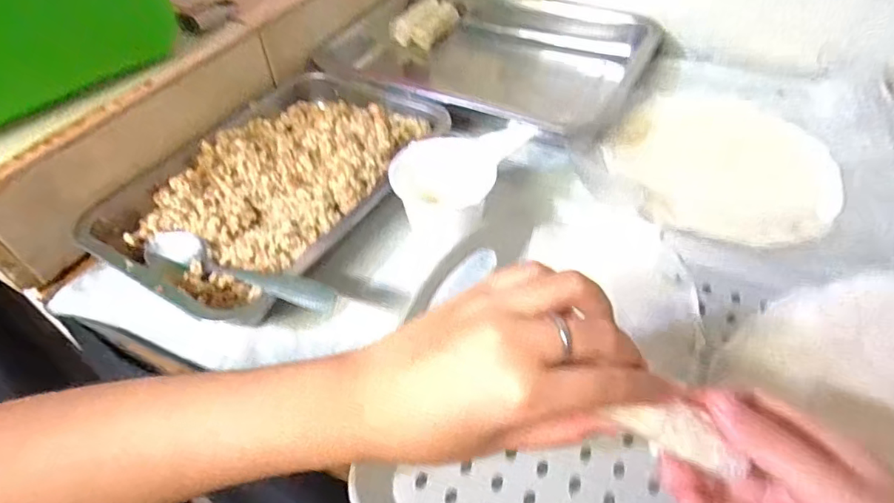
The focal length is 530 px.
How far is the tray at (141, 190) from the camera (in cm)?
49.4
